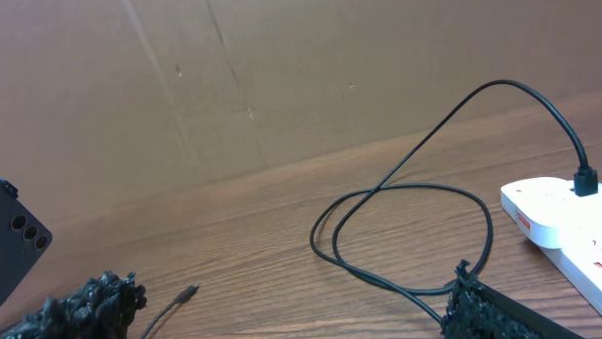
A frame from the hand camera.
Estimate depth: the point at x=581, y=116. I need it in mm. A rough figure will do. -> 484
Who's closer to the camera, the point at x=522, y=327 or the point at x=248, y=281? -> point at x=522, y=327
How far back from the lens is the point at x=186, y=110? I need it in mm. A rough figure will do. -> 628
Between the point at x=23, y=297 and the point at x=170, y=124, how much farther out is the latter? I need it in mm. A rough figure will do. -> 140
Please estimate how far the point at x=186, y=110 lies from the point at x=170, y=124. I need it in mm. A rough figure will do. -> 48
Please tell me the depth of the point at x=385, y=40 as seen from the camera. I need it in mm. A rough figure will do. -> 546
